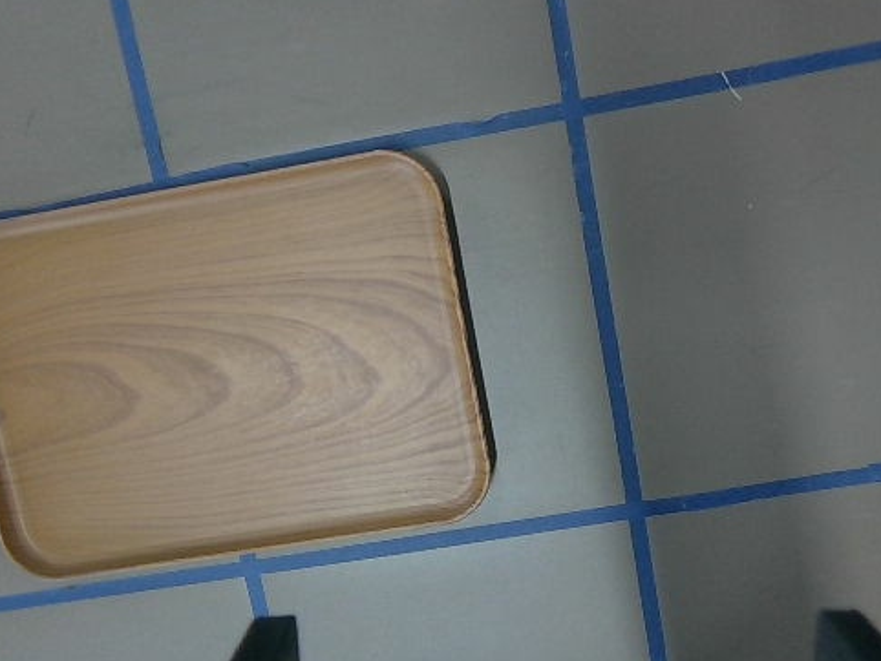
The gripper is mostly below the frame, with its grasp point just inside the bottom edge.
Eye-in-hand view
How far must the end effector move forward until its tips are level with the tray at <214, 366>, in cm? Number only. 35
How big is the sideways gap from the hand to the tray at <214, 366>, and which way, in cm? left 18
